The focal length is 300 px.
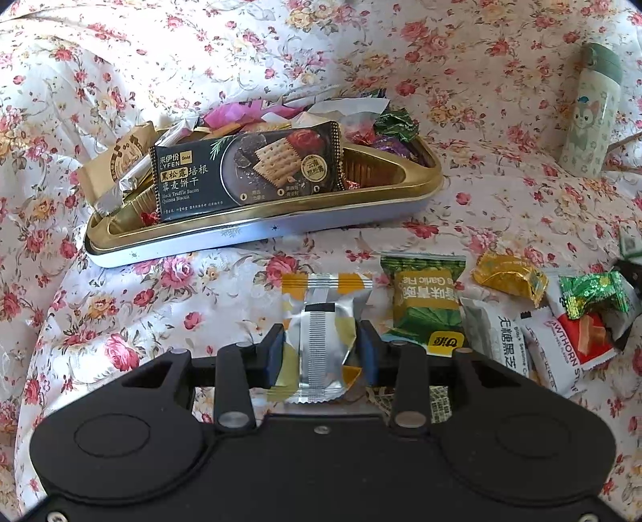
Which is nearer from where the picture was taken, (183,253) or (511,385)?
(511,385)

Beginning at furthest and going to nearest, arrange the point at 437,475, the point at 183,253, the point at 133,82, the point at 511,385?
the point at 133,82
the point at 183,253
the point at 511,385
the point at 437,475

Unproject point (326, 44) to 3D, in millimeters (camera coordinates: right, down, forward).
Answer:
(2, -231, 258)

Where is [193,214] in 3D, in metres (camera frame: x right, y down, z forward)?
(-0.088, -0.032, 0.187)

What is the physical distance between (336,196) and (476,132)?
26.2 cm

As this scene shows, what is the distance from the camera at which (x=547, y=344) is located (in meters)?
0.13

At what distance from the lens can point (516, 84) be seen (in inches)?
10.85

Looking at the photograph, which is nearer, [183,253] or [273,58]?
[183,253]

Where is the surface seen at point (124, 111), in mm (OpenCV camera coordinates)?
(-235, -178, 262)

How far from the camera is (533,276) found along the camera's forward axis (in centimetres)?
15.5

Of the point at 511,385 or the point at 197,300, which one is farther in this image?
the point at 197,300

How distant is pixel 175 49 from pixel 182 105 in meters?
0.07

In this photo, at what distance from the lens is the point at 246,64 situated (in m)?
0.28

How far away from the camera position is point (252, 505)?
3.7cm

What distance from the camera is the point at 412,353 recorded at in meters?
0.09

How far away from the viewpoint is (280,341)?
0.12 meters

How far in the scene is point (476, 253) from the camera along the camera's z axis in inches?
7.60

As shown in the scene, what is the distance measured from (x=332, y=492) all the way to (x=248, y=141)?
7.67 inches

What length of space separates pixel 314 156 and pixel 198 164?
0.08m

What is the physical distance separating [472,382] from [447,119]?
347mm

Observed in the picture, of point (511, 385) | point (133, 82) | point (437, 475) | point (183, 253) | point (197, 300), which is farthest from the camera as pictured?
point (133, 82)

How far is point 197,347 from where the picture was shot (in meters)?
0.16

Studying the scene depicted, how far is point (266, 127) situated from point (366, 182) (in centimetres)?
8.8
